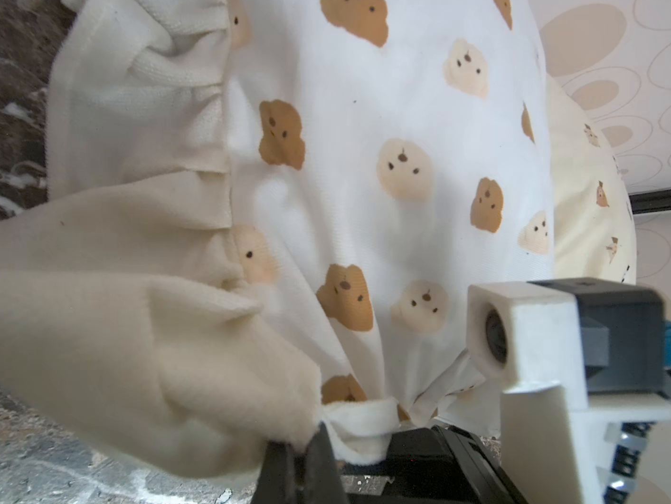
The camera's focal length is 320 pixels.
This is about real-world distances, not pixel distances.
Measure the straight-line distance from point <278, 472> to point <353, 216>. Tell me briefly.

~10.7 centimetres

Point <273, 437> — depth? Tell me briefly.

Close to 8.3 centimetres.

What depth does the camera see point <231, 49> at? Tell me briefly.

About 14.5 centimetres.

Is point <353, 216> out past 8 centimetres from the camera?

yes

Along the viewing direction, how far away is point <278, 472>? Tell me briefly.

7.2 centimetres, roughly.

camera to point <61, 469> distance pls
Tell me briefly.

It's roughly 14.5 centimetres from the lens.

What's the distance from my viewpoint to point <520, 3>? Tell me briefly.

I'd say 27.0 centimetres.

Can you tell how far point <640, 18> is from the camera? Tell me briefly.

It's 45.9 centimetres away.

